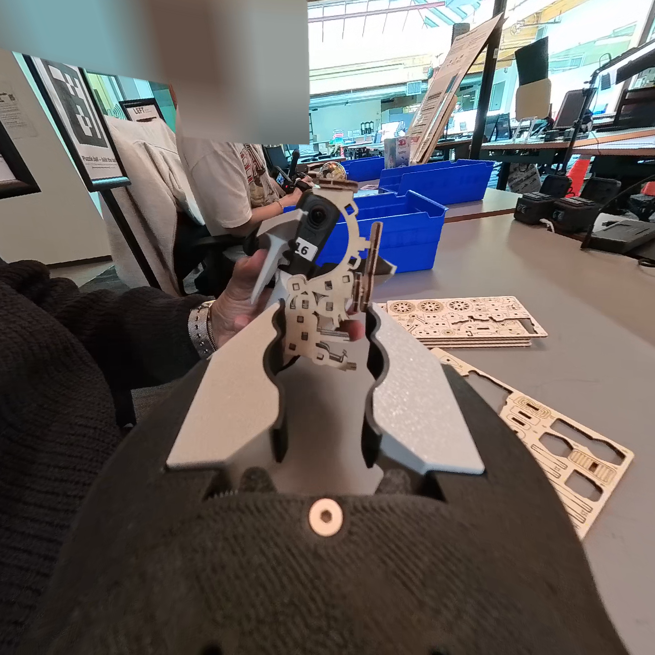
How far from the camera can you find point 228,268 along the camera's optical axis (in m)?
1.064

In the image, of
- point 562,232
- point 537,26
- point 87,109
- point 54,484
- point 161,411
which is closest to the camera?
point 161,411

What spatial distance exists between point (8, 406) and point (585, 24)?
7.854m

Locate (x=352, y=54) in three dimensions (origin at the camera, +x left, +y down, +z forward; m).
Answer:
(-0.452, -4.865, 4.889)

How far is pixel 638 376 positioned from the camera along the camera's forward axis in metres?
0.251

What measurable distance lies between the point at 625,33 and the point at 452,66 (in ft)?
22.181

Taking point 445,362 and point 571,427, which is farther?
point 445,362

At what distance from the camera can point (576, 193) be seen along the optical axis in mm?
2808

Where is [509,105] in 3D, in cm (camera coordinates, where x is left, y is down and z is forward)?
(-324.6, -397.2, 491.1)

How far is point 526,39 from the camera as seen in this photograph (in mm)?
4678

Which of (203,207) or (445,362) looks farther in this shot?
(203,207)

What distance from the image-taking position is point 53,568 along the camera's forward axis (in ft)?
0.476

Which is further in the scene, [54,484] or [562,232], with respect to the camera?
[562,232]

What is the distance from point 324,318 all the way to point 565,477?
0.201 metres

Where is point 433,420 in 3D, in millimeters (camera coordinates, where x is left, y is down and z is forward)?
(-28, 25, 73)

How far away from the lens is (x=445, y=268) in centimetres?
48.9

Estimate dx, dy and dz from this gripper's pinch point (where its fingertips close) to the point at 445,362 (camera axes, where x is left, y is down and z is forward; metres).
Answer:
(-0.124, 0.051, 0.138)

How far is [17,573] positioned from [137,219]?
103.2cm

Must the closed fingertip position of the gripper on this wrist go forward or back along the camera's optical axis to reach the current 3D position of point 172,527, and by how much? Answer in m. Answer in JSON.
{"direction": "back", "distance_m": 0.104}

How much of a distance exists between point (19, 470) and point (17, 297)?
0.134 m

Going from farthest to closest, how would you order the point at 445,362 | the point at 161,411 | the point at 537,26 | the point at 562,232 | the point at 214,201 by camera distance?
the point at 537,26 > the point at 214,201 > the point at 562,232 > the point at 445,362 > the point at 161,411

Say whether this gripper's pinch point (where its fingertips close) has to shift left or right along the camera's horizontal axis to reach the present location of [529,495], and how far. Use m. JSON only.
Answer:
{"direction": "right", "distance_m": 0.042}

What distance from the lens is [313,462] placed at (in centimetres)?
22.0

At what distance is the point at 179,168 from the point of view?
43.69 inches

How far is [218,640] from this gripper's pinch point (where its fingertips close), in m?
0.129

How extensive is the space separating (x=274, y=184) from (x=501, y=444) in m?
1.316

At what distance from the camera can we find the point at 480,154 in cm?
271.6
